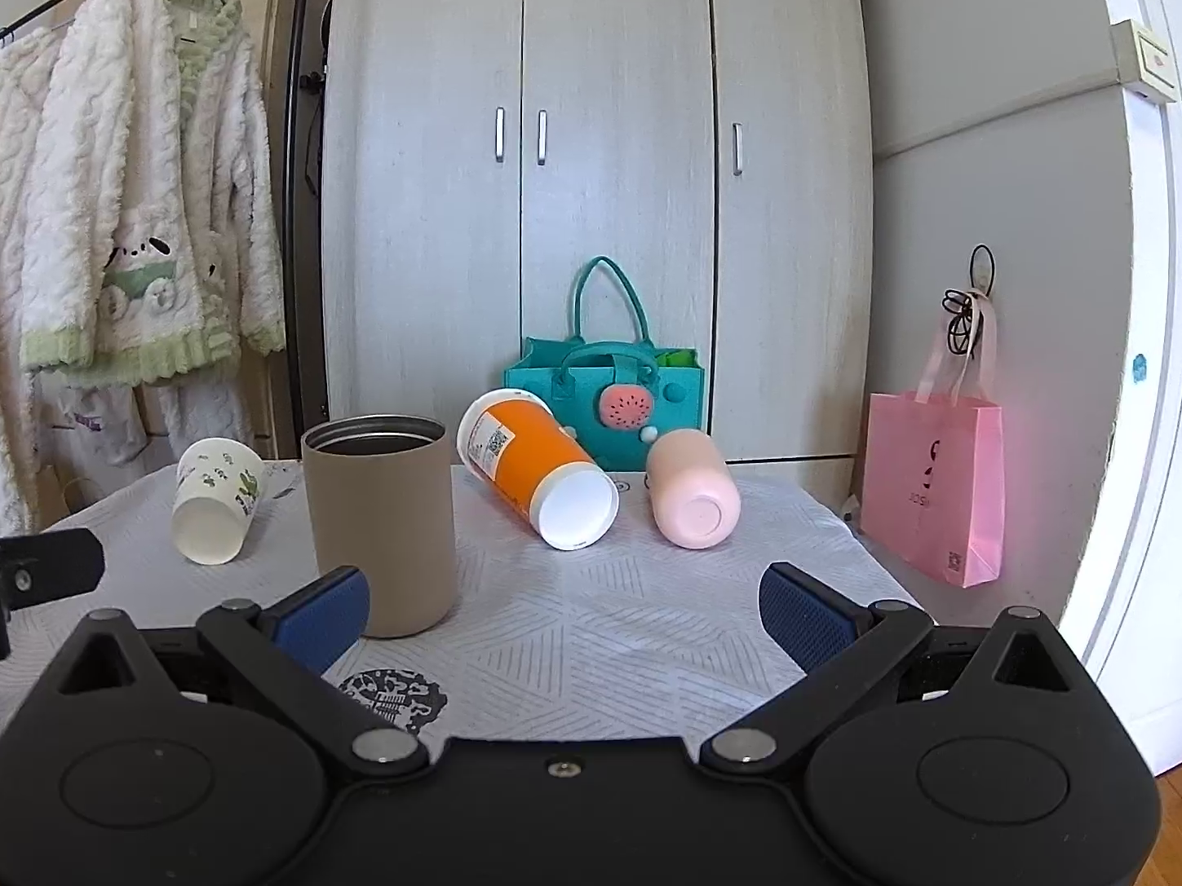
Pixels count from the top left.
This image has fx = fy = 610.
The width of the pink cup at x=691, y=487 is 5.7 centimetres.
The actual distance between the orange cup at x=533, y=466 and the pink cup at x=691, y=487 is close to 10.5 centimetres.
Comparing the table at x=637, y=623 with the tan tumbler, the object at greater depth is the table.
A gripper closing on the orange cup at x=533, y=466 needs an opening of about 6.5 centimetres.
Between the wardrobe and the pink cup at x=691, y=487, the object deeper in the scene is the wardrobe.
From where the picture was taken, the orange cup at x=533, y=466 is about 40.2 centimetres away.
